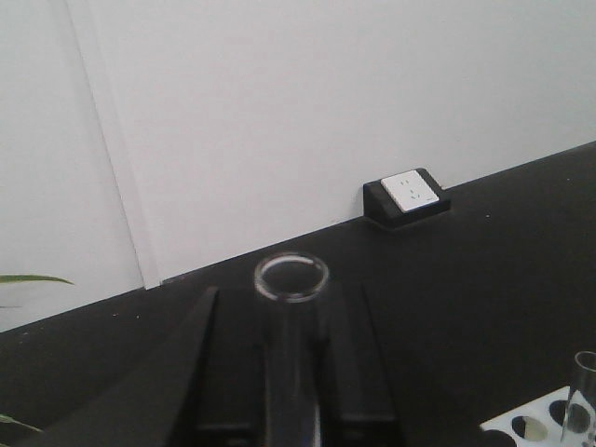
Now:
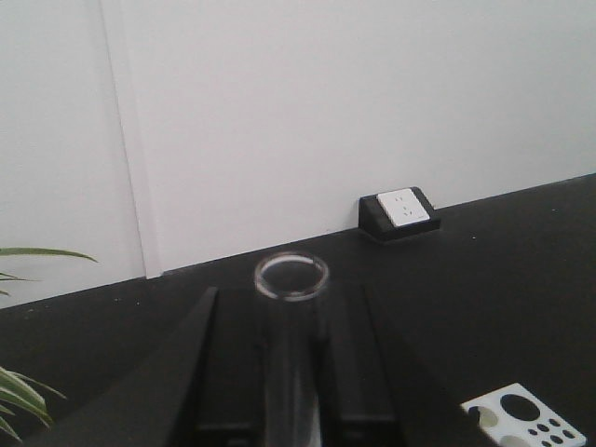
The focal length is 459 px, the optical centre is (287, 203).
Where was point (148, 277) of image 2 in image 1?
[147, 287]
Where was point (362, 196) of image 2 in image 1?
[366, 182]
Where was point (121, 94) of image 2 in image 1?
[99, 96]
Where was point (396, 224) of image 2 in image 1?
[404, 209]
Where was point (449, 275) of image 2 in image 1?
[464, 258]
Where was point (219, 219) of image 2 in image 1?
[216, 220]
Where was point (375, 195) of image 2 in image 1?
[379, 180]
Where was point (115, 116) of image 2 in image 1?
[94, 121]
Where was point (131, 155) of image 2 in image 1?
[116, 161]
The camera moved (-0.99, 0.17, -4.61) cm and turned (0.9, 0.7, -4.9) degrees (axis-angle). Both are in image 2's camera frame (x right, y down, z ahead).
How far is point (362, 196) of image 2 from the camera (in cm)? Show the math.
Same point in image 1: (366, 182)
Lens distortion: small
With the camera's turn undone = (366, 182) rotated by (-0.9, -0.7, 4.9) degrees = (361, 196)
Shift in x = 361 − 362 = -1 px, too small to triangulate
Depth ≈ 97.6 cm
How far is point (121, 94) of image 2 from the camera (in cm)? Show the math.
Same point in image 1: (99, 96)
Lens distortion: small
With the camera's turn undone = (99, 96) rotated by (-0.9, -0.7, 4.9) degrees = (103, 87)
Shift in x = 103 − 121 = -18 px
Pixels from centre = 103 − 287 = -184 px
Depth = (focal length × move right − pixels from centre × move ahead) / shift = (459 × (-0.99) − (-184) × (-4.61)) / (-18) = (-454.41 − 848.24) / (-18) = -1302.65 / (-18) = 72.4 cm
